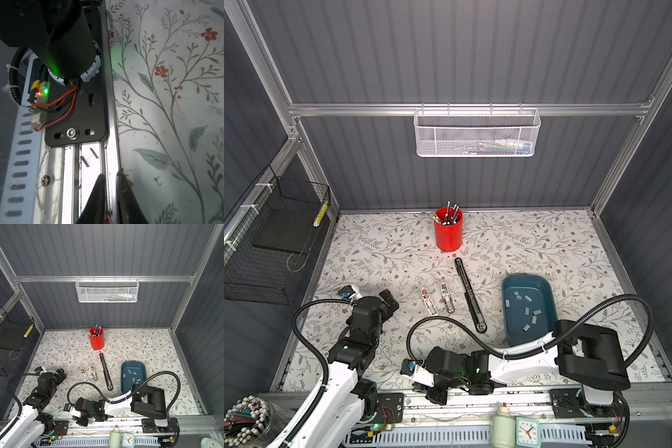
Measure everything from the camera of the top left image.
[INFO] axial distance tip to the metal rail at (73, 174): 3 centimeters
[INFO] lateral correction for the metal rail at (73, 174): left
